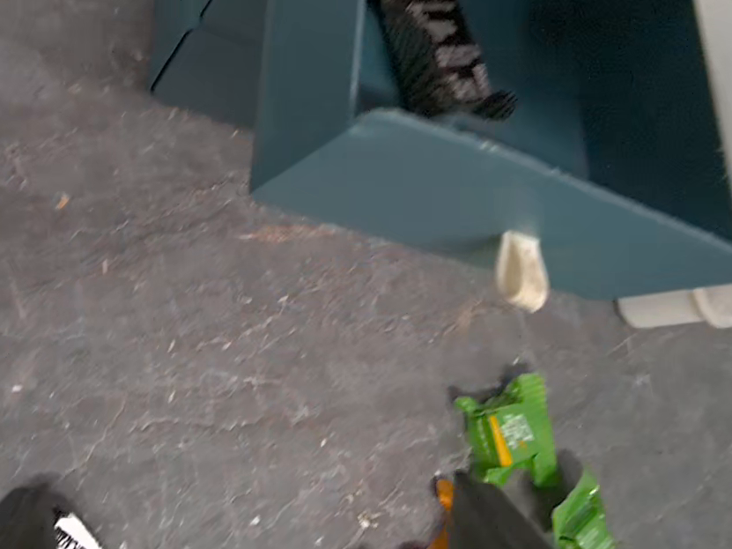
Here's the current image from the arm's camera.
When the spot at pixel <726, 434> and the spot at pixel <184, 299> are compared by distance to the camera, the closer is the spot at pixel <184, 299>.
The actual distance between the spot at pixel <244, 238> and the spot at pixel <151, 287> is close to 7 cm.
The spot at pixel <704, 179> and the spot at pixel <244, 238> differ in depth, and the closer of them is the spot at pixel <704, 179>.
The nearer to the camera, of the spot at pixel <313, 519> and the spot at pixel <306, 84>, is the spot at pixel <306, 84>.
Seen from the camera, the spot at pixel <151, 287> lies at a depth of 31 cm.
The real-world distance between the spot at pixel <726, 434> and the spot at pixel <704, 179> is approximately 44 cm.
